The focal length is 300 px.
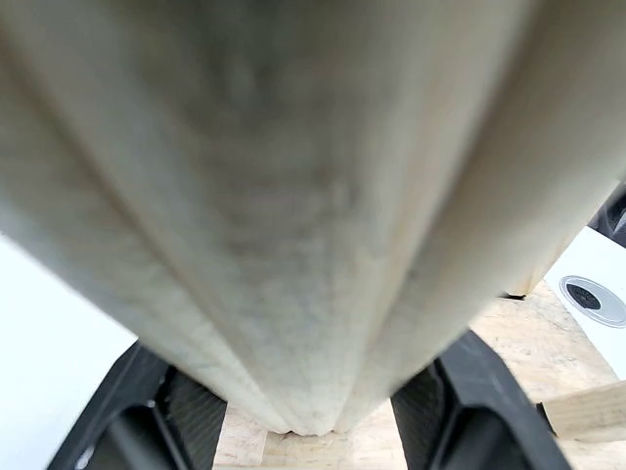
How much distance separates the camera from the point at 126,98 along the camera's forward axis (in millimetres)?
35

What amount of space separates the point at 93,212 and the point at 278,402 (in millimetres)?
54

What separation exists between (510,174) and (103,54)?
0.166 feet

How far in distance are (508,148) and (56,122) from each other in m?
0.056

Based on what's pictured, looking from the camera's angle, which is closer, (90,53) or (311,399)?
(90,53)

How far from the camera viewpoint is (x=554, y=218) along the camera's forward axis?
0.043 m

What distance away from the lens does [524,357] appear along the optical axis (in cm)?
16.4

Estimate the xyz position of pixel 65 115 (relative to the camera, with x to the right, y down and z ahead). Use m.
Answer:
(-0.030, -0.017, 0.036)

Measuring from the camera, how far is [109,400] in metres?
0.056

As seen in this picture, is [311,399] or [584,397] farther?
[584,397]

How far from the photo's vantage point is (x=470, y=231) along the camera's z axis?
0.044m

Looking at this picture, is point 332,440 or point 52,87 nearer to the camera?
point 52,87

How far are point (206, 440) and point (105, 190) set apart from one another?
0.197ft

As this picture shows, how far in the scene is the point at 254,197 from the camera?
0.131ft

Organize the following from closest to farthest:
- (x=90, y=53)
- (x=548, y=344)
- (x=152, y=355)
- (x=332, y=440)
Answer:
(x=90, y=53) < (x=152, y=355) < (x=332, y=440) < (x=548, y=344)

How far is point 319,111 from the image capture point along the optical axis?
35 millimetres

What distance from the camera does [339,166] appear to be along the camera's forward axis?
3.8cm

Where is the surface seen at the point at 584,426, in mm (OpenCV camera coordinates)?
(116, 73, 123)

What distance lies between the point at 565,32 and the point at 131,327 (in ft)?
0.242

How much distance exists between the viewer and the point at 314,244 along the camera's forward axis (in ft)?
0.144

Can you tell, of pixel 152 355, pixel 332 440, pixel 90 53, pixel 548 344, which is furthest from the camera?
pixel 548 344

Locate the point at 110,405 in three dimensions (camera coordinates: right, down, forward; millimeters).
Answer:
(-37, 29, 55)

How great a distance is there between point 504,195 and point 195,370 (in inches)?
2.54
